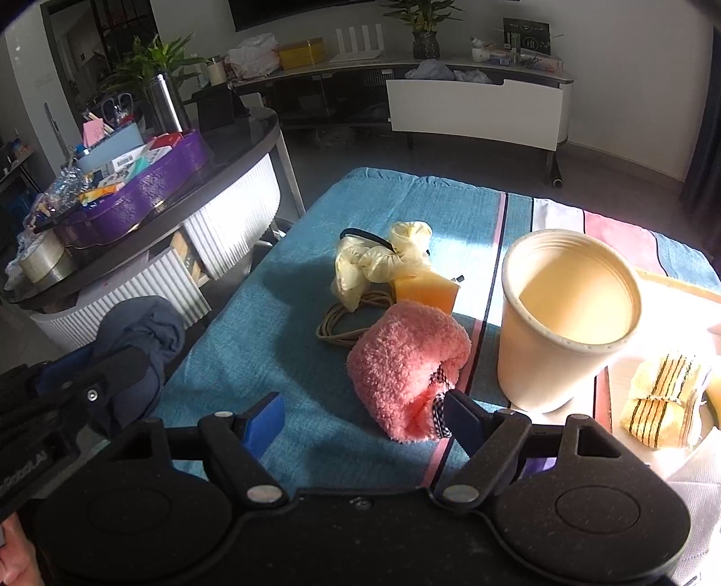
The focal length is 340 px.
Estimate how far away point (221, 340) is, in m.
0.289
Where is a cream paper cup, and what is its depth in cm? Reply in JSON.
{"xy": [563, 315], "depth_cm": 19.0}
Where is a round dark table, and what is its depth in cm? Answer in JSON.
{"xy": [253, 135], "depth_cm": 53.5}
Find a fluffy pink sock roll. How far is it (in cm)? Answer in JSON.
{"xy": [405, 365], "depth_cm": 18.5}
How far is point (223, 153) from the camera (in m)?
0.493
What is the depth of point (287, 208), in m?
1.101
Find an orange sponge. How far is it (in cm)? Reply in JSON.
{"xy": [426, 288], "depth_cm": 24.3}
